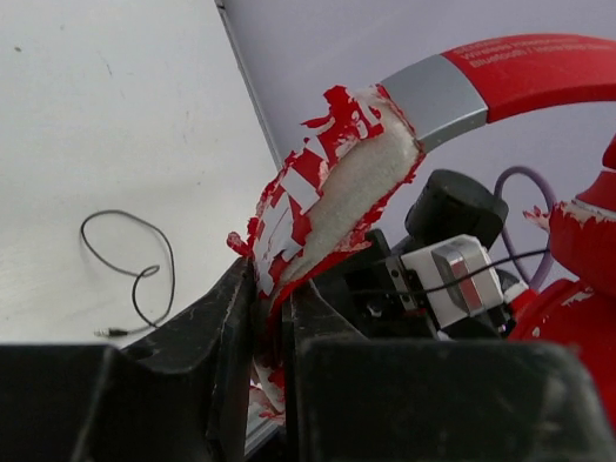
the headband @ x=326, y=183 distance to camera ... 96 mm
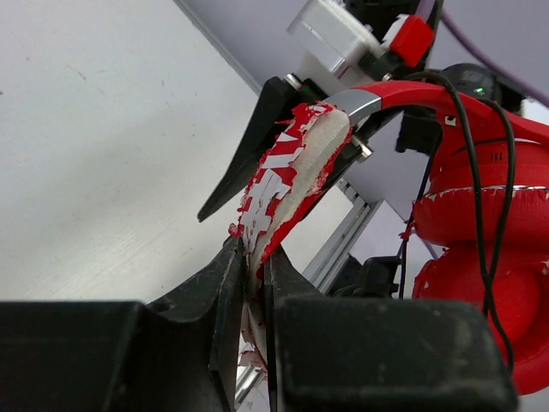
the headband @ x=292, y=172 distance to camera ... 113 mm
